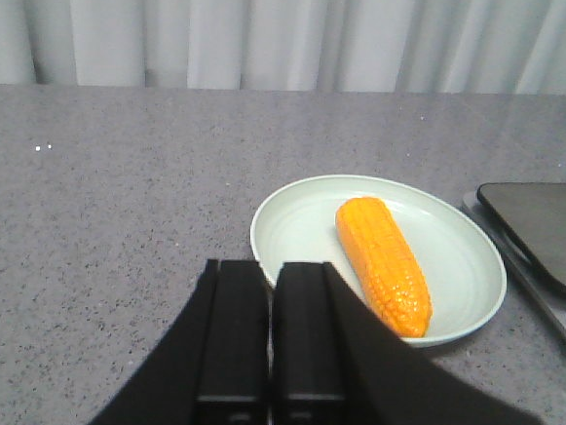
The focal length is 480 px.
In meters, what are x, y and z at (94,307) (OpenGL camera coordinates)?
(-0.131, -0.066, -0.335)

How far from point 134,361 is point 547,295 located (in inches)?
11.47

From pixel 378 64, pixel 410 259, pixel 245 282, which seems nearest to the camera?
pixel 245 282

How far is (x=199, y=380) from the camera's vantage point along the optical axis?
74 mm

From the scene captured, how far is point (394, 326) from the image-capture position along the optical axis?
0.319 meters

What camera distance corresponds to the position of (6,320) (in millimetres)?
321

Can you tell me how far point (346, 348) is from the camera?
0.265 feet

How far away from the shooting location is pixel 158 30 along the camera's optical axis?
2.143 ft

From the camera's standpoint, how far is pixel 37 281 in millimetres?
351

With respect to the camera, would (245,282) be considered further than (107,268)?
No

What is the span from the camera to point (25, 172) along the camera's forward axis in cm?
46.6

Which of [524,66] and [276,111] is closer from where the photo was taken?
[276,111]

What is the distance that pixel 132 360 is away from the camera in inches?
11.97

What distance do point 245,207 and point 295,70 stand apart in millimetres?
325

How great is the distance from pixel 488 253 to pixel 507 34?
463mm

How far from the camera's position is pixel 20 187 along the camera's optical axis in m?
0.444

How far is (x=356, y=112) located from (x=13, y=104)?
1.462ft

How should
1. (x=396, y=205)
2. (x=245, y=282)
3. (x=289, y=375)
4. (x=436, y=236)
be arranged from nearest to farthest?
(x=289, y=375)
(x=245, y=282)
(x=436, y=236)
(x=396, y=205)

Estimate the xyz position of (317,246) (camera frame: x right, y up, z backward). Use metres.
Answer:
(0.029, -0.028, -0.405)

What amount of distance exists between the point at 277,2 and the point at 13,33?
0.352 m

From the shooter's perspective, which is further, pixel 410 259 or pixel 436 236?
pixel 436 236

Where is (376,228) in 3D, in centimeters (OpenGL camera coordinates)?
(7.2, -1.2, -37.1)

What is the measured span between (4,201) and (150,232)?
5.51 inches
